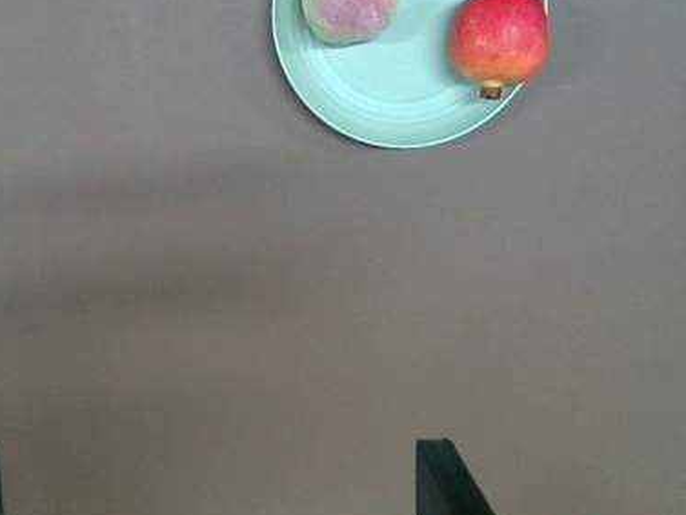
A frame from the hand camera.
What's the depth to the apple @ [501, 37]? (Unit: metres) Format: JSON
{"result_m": 0.539}

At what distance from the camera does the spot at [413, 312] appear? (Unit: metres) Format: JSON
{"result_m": 0.674}

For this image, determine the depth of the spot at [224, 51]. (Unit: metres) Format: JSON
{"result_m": 0.594}

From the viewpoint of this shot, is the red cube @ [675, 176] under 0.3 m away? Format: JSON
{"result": null}

